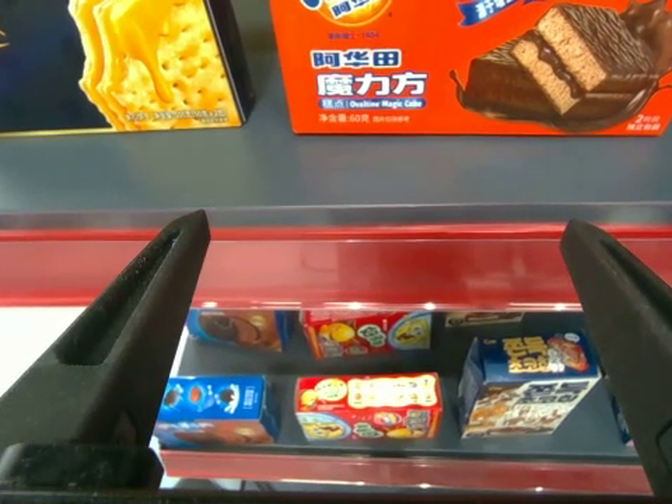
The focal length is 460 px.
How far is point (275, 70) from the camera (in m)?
0.26
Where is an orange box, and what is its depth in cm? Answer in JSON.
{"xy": [475, 67], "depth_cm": 20.6}
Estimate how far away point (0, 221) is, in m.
0.21
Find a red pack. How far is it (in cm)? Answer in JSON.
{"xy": [374, 406], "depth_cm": 46.7}
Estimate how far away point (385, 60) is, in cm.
20.4
